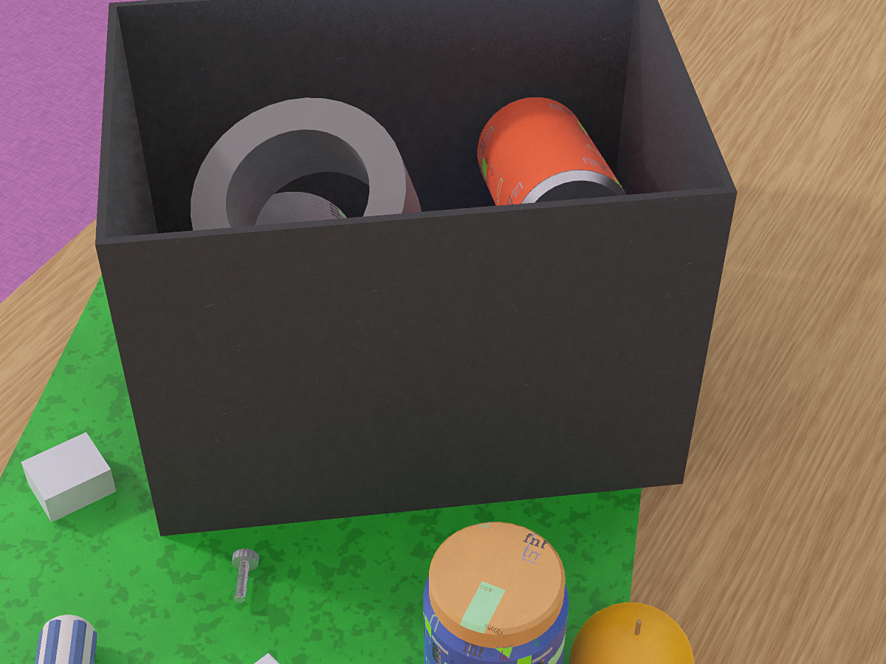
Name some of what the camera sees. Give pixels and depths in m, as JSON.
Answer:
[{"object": "bolt", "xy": [244, 566], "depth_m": 0.802}, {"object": "block", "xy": [69, 476], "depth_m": 0.832}]

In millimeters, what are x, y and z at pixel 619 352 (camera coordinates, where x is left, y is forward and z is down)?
(-92, 767, 11)

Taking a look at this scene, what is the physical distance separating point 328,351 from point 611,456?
0.610 ft

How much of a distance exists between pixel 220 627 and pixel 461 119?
33.2 cm

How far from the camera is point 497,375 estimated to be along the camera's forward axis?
0.768 m

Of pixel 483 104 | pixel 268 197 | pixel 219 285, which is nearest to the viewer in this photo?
pixel 219 285

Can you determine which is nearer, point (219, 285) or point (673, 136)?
point (219, 285)

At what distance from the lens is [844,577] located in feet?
2.656

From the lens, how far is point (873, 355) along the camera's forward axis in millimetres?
928

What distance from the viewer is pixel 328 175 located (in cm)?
91.0

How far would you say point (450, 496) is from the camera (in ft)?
2.740

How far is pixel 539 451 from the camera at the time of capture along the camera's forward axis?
817mm

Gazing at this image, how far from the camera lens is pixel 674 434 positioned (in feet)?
2.696

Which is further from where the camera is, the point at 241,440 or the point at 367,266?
the point at 241,440

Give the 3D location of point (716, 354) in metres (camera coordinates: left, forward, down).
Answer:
(-0.172, 0.928, 0.014)

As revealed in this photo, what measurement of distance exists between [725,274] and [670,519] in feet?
0.696

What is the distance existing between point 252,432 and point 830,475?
33.8 cm

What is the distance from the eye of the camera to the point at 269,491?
81.2cm
